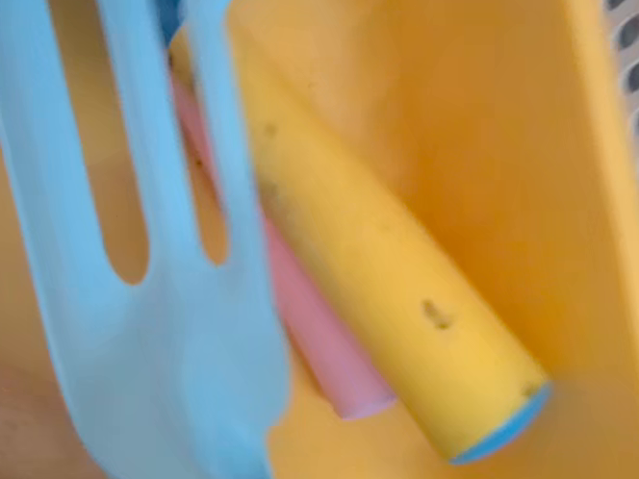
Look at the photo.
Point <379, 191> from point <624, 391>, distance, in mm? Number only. 61
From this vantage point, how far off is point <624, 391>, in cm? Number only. 10.5
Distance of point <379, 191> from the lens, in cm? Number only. 14.1
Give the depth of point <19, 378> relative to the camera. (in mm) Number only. 127
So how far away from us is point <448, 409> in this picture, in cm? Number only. 12.3
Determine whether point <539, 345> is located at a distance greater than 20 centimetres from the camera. no
